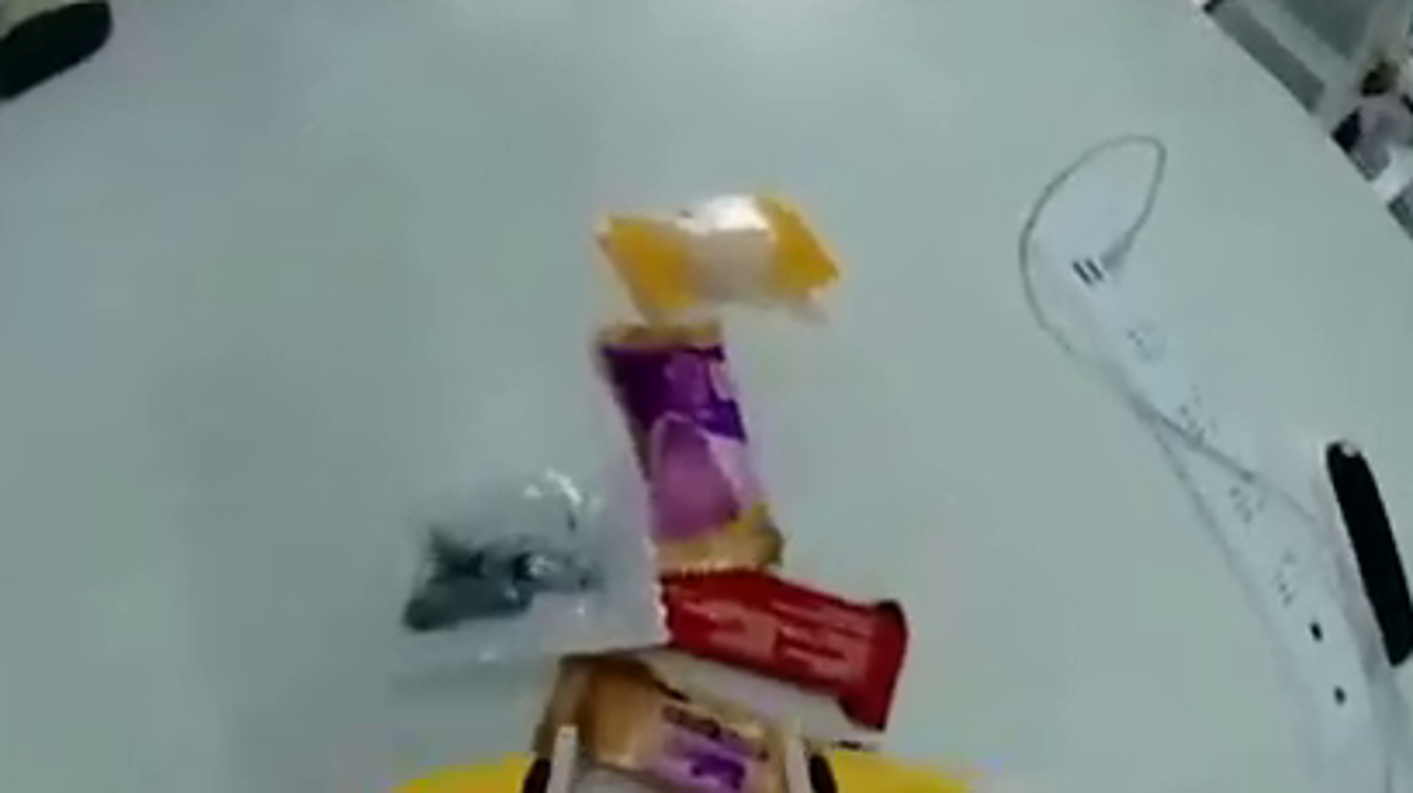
Looking from the purple pack at (x=690, y=441) in the image, is the red pack at (x=780, y=635) up or down?
[a] up
[b] down
[b] down
In the frame, which way do you look from the red pack at (x=780, y=635) to find the yellow pack at (x=715, y=254): down or up?
[a] down
[b] up
[b] up
From the orange snack pack at (x=677, y=739) to the purple pack at (x=690, y=441): what is the 3D move in camera-relative left/right, up/down and forward/back?
[a] 0.4 centimeters to the right, 7.2 centimeters up, 3.7 centimeters forward
[b] 0.4 centimeters to the right, 7.2 centimeters down, 3.7 centimeters forward
[a] 0.4 centimeters to the right, 7.2 centimeters up, 3.7 centimeters forward
